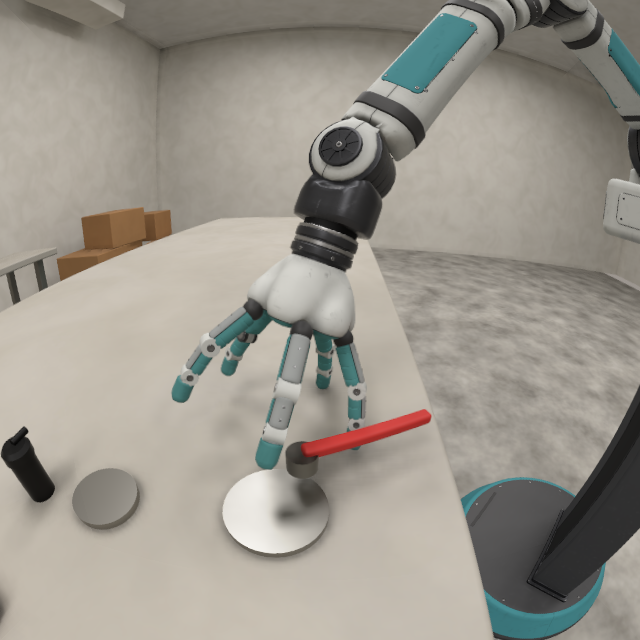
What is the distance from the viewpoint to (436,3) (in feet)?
10.051

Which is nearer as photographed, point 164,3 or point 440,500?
point 440,500

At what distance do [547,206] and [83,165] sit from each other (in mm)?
8018

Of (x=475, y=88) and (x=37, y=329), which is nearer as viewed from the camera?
(x=37, y=329)

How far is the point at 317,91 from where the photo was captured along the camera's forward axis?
4797 mm

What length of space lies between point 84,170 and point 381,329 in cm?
501.4

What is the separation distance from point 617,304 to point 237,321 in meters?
5.507

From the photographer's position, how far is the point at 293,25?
165.29 inches

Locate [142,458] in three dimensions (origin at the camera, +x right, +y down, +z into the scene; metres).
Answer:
(-0.185, 0.144, 0.290)

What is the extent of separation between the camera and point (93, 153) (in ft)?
11.916

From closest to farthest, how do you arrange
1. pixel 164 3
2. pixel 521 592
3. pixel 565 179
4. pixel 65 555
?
pixel 65 555
pixel 521 592
pixel 164 3
pixel 565 179

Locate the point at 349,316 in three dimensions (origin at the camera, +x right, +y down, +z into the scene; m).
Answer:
(0.025, -0.003, 0.285)

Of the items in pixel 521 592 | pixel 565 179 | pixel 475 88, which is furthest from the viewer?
pixel 565 179

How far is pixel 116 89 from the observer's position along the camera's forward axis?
3.693 m

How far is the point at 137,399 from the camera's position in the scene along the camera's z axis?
380mm

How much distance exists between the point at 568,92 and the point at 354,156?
7.701 m

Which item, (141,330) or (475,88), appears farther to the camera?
(475,88)

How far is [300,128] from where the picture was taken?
16.701 ft

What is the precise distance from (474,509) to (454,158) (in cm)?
581.5

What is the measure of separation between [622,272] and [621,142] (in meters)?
2.980

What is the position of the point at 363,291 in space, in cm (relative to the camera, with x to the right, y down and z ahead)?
(10.5, -6.9, 79.6)

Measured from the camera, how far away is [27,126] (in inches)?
90.33

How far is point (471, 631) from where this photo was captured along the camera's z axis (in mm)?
138
